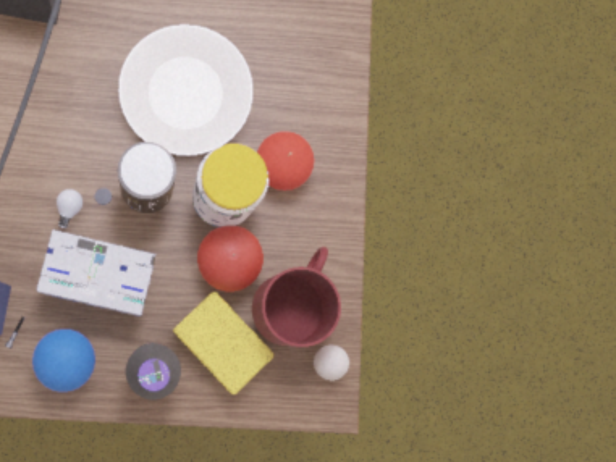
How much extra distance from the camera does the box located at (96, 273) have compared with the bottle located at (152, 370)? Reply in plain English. The box located at (96, 273) is farther from the camera than the bottle located at (152, 370) by 0.158 m.
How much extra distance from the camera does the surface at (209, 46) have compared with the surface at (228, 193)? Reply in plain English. The surface at (209, 46) is farther from the camera than the surface at (228, 193) by 0.152 m.
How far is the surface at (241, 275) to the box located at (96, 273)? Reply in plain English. The surface at (241, 275) and the box located at (96, 273) are 0.170 m apart.
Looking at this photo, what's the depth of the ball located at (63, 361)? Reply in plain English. The camera sees the ball located at (63, 361) at a depth of 0.966 m.
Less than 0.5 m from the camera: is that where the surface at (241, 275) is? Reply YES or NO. NO
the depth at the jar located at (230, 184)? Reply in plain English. Seen from the camera, the jar located at (230, 184) lies at a depth of 0.954 m.
